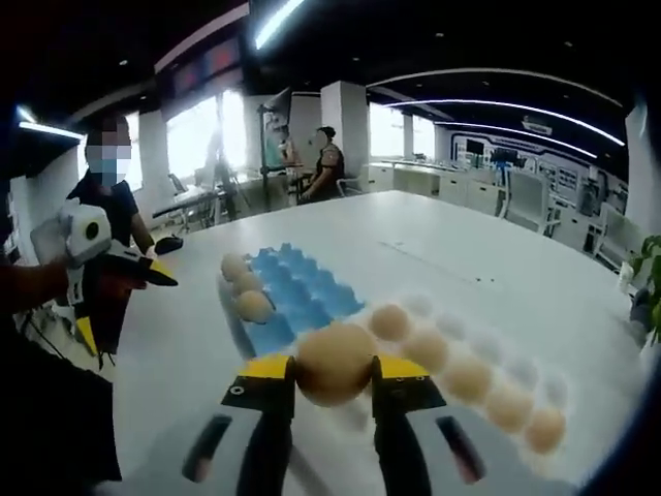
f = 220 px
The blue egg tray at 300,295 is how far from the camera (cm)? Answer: Roughly 28.5 cm.
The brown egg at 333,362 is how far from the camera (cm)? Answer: Roughly 10.0 cm.
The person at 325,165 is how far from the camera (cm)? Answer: Roughly 214.5 cm.
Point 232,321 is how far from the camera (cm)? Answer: Roughly 27.1 cm.
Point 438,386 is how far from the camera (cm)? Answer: Roughly 14.7 cm.
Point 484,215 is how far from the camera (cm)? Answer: Roughly 74.2 cm.
